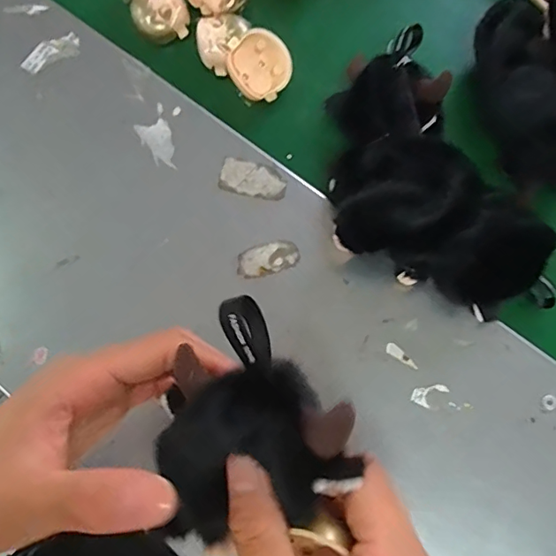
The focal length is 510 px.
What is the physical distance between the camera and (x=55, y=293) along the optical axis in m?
0.351

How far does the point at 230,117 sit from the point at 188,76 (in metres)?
0.050

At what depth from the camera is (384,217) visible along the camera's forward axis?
0.312 m

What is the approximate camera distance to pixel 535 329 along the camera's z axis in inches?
14.03

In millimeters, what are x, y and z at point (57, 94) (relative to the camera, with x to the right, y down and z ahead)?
(-168, -140, 396)

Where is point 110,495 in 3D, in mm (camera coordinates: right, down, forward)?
(-58, 75, 172)

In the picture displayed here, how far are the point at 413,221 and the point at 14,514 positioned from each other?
0.818ft

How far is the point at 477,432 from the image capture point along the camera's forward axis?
0.313 metres

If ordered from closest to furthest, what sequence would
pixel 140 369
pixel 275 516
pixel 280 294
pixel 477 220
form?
pixel 275 516 → pixel 140 369 → pixel 477 220 → pixel 280 294

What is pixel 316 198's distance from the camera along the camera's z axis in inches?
14.27

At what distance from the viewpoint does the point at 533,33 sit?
372mm

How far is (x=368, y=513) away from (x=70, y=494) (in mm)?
108

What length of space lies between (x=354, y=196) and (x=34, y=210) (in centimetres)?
22.6

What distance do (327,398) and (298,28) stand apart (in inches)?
12.42

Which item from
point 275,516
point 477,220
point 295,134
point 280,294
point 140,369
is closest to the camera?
point 275,516

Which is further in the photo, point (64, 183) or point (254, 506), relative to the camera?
point (64, 183)

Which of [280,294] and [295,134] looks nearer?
[280,294]

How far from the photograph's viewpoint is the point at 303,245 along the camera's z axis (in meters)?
0.351

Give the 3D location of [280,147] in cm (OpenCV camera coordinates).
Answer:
(0.2, -10.4, 41.0)

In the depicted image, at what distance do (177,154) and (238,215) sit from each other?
2.66 inches

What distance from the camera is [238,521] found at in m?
0.187

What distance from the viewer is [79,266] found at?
355mm

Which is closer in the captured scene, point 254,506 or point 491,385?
point 254,506
